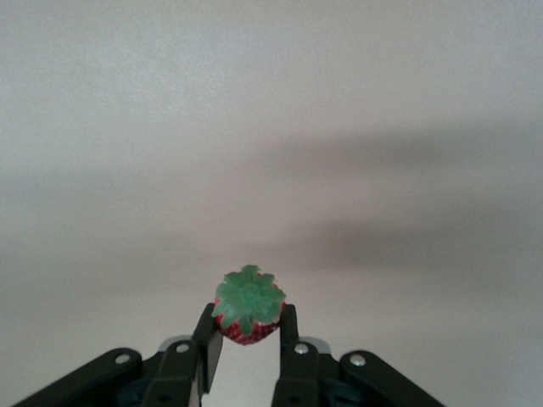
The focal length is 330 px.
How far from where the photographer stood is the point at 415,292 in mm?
286

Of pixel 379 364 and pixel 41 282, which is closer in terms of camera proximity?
pixel 379 364

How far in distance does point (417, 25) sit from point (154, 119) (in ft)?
0.672

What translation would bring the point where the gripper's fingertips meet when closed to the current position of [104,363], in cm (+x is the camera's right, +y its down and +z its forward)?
(-4.4, -0.8, -5.8)

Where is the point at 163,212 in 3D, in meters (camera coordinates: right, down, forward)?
(-0.095, 0.007, 0.281)

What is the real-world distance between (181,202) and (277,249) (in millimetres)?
92

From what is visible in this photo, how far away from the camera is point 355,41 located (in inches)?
9.11

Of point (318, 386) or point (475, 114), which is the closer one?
point (318, 386)

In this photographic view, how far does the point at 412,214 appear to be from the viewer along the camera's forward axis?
10.47 inches

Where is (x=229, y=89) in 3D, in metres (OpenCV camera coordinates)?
(-0.033, -0.087, 0.247)

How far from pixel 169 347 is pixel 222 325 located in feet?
0.079

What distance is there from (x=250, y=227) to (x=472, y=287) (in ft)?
0.650

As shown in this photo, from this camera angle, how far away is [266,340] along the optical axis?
31.4 centimetres

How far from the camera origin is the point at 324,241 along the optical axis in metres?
0.278

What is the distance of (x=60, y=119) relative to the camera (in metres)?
0.264

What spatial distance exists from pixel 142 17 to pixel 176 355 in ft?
0.768

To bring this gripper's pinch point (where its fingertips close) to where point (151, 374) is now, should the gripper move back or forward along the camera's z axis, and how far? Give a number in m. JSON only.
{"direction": "back", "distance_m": 0.055}

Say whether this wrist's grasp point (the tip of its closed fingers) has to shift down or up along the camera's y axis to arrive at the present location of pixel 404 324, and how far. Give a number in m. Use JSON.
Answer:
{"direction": "down", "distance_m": 0.049}

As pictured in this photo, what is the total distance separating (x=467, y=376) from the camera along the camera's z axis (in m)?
0.309

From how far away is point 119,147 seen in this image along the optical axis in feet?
0.877

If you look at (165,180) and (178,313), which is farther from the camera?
(178,313)

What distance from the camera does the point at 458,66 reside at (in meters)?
0.231

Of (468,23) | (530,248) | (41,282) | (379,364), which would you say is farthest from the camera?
(41,282)

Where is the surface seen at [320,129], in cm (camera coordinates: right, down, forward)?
(3.6, -5.8, 25.1)

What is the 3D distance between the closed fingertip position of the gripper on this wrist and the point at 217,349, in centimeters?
2.2

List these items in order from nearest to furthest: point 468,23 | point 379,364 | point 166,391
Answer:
point 166,391 → point 379,364 → point 468,23

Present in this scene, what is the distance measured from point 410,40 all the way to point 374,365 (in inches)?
8.54
